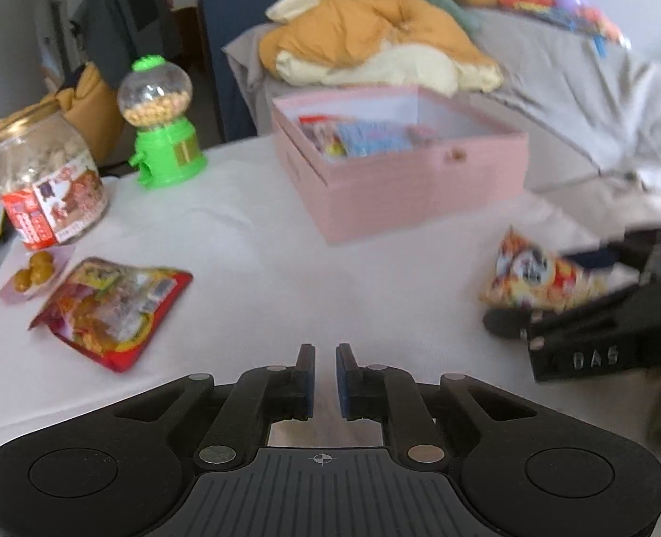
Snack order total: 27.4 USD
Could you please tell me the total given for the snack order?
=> The snack order total is 27.4 USD.
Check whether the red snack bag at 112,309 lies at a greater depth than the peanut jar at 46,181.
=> No
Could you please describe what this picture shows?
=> A black gripper faces a white-covered table holding snack packets, a jar, a green dispenser and a pink box, while another gripper on the right holds a small snack packet.
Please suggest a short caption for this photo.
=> Robot grippers at a snack table
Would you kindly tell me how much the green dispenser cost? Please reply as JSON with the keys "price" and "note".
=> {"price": null, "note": "The price can't be determined from the photo."}
